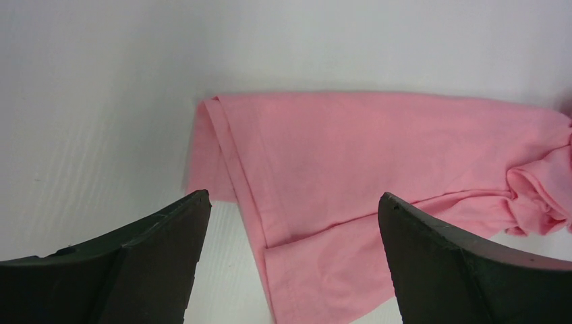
**Looking at this photo, would you say the surface at x=489, y=27 is nearer to the camera than the surface at x=265, y=107? Format: JSON**
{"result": false}

**What is the distance between the camera and the surface at x=147, y=34 (centimetres)? Format: JSON**
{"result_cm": 21.9}

**Out of the surface at x=339, y=136 and the surface at x=162, y=96, which one is the farther away? Format: JSON**
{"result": "surface at x=339, y=136"}

**Estimate the distance between the camera and the surface at x=260, y=141. (in centimetres) Format: JSON**
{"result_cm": 25.2}

**Can you tell how far the surface at x=81, y=68 is from the camera (centimetres)? Format: JSON**
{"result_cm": 20.6}

